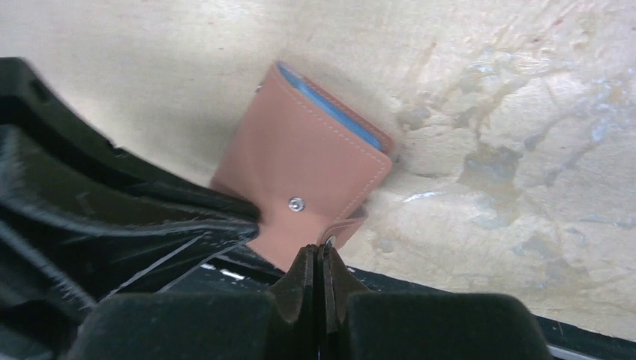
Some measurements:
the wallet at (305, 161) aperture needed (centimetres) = 8.4
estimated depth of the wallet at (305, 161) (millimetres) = 163
